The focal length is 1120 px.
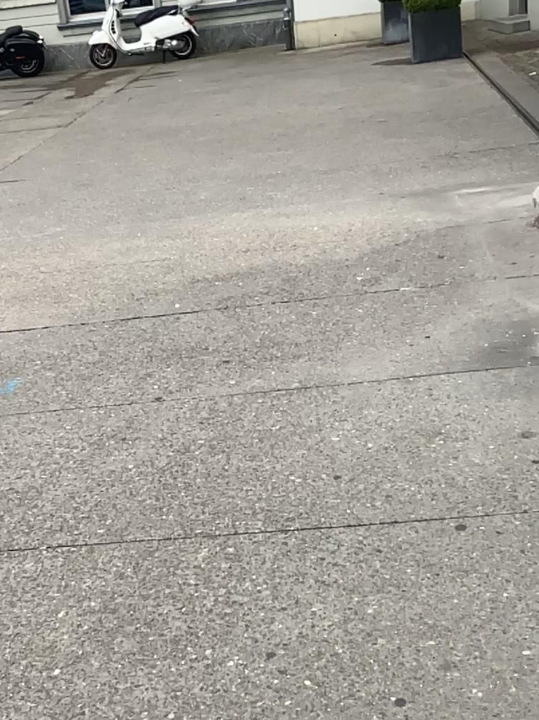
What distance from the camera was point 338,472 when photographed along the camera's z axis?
350 cm

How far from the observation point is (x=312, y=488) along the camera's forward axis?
11.2 feet

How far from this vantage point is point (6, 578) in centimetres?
312

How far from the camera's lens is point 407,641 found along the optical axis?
8.63 feet

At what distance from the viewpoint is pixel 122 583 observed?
3029mm

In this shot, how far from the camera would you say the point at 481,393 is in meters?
3.92

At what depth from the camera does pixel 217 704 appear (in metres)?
2.49

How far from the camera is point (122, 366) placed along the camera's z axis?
15.2 ft

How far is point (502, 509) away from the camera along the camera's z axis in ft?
10.3
